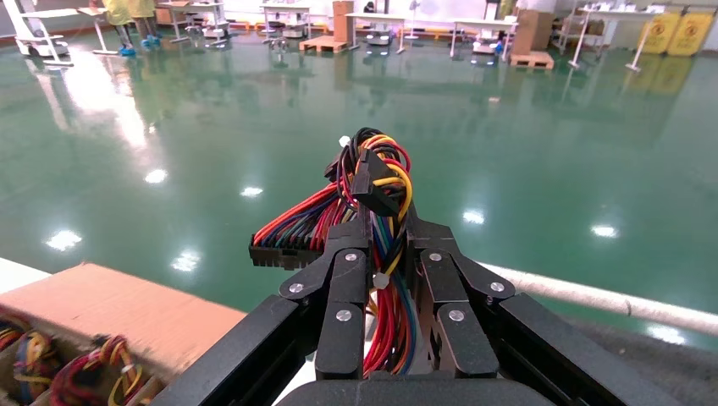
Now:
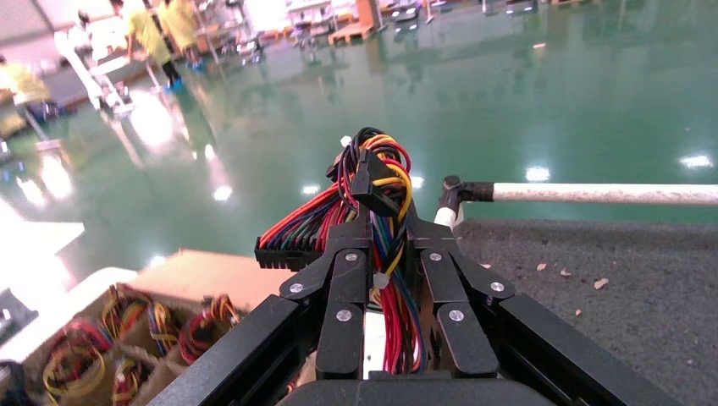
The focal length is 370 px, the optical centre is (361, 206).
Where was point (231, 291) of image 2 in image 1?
[131, 330]
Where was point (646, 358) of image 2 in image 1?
out of view
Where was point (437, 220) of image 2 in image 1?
hidden
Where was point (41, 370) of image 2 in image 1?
out of view
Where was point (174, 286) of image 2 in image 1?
[63, 310]
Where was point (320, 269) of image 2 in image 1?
on the gripper
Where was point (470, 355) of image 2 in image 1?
on the gripper
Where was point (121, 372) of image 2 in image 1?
out of view
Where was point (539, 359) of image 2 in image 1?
on the gripper
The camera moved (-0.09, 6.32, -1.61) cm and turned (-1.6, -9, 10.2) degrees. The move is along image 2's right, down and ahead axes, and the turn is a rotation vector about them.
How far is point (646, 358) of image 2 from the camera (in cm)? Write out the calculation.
Same point in image 1: out of view, so can't triangulate
Estimated depth ≈ 37.7 cm
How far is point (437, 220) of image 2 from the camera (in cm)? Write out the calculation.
Same point in image 1: hidden, so can't triangulate
Estimated depth ≈ 53.3 cm
